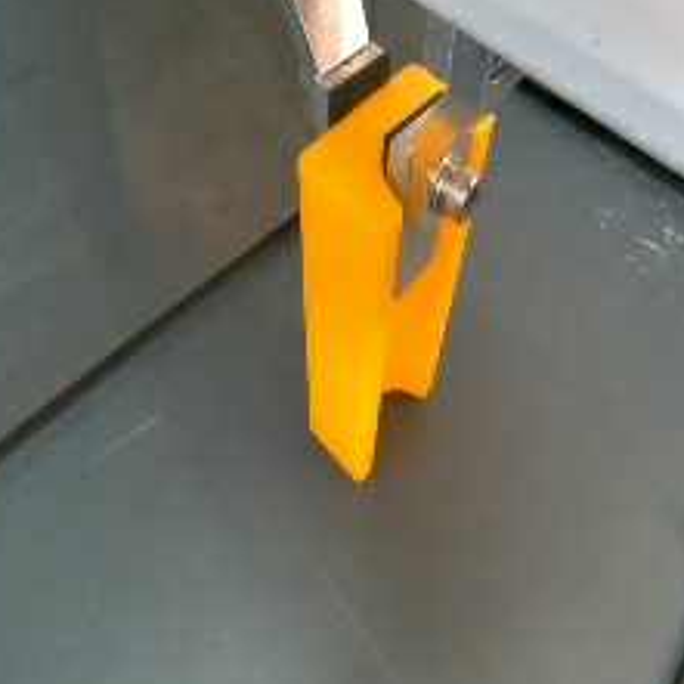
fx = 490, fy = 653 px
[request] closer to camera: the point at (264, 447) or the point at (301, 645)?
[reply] It's the point at (301, 645).
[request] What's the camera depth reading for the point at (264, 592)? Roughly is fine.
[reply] About 17 cm.
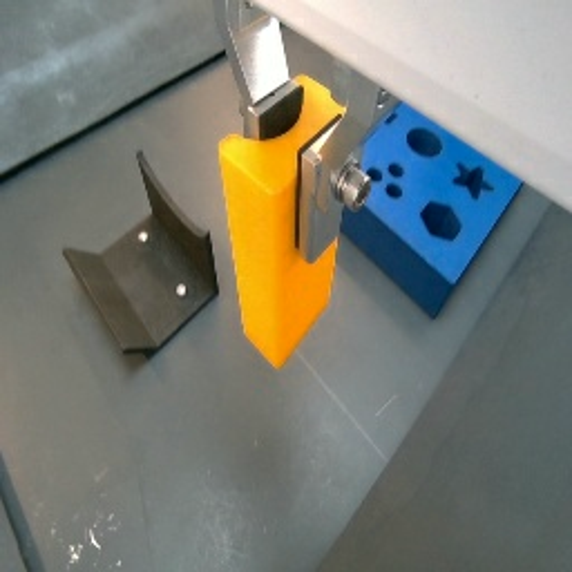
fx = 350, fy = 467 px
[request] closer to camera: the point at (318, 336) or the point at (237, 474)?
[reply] It's the point at (237, 474).
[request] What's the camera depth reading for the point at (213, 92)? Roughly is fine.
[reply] About 54 cm.
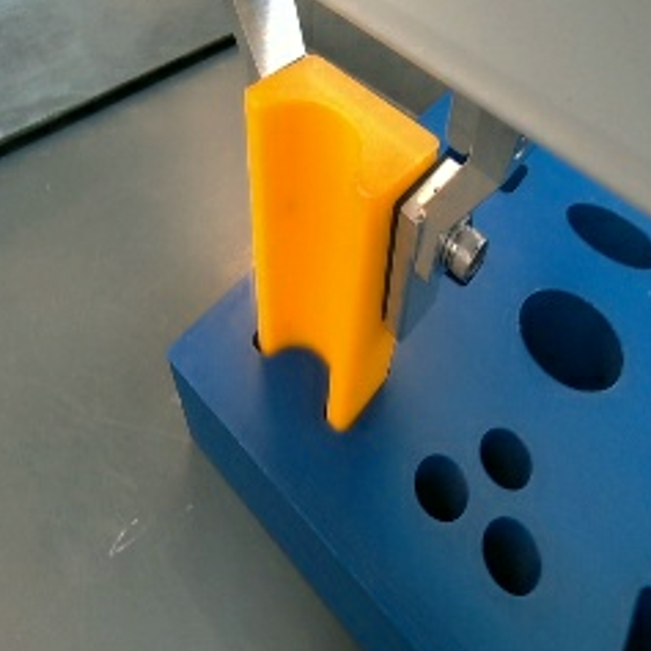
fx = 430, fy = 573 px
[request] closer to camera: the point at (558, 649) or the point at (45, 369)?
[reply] It's the point at (558, 649).
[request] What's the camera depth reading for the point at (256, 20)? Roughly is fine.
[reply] About 12 cm.
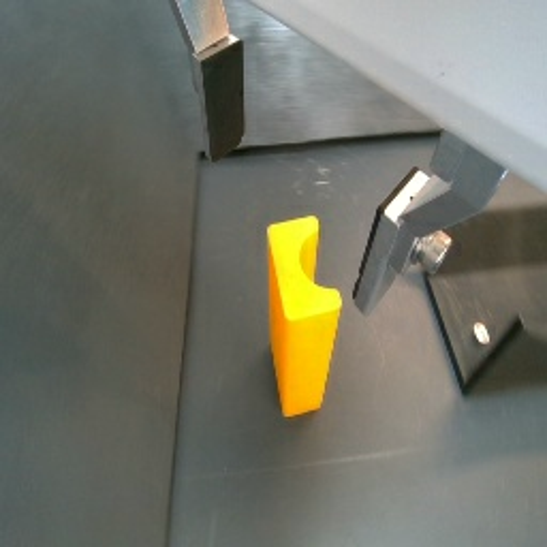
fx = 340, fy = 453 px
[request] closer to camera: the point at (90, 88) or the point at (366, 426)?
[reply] It's the point at (366, 426).
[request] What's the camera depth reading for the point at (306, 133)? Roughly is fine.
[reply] About 37 cm.
